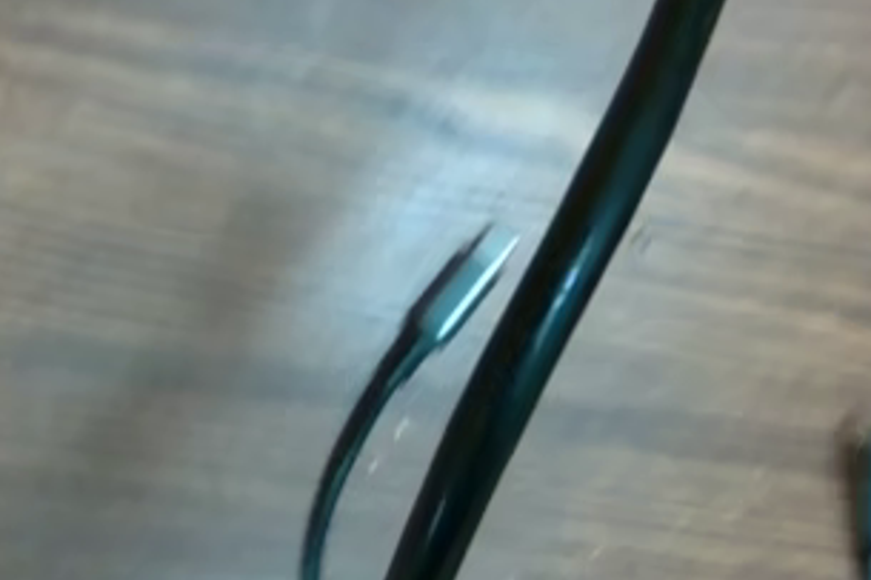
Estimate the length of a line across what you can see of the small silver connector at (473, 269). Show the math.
True size ≈ 3.2 cm
Edges: (424, 334), (504, 230)
Size in pixels = sqrt((504 - 424)^2 + (334 - 230)^2) = 131 px
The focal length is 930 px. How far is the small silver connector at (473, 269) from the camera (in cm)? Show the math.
Depth = focal length * true size / size in pixels = 930 * 3.2 / 131 = 22.7 cm
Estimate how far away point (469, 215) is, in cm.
22.3
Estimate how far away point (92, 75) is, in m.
0.210
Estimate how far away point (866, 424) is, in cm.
24.0
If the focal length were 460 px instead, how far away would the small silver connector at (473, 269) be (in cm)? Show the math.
Depth = focal length * true size / size in pixels = 460 * 3.2 / 131 = 11.2 cm
